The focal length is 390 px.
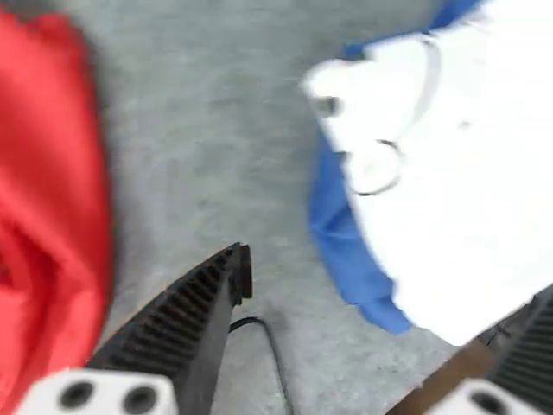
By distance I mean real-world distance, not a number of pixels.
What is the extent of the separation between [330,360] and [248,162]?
0.439ft

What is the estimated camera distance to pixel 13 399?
0.21 metres

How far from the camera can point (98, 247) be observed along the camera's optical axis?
0.686ft

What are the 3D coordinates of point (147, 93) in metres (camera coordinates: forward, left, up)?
(0.222, 0.070, 0.061)

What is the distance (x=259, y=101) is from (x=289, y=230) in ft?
0.25

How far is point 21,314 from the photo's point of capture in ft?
0.66

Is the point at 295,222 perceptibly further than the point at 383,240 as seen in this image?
Yes

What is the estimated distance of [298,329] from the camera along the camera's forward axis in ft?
0.80

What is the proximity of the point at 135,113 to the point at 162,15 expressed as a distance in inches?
2.19

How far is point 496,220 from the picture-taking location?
19.0cm

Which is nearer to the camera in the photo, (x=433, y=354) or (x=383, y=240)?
(x=383, y=240)

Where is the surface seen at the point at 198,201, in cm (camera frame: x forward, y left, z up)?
(23.1, 4.3, 0.0)

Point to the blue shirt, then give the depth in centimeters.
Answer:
(346,251), 21.1 centimeters

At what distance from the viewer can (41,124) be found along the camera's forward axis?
0.651 ft

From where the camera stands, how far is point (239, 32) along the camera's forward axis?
0.713 feet

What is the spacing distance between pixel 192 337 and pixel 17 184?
145mm

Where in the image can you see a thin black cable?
(274,348)

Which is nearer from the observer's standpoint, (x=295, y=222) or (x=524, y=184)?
(x=524, y=184)

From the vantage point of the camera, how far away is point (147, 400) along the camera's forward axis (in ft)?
0.23
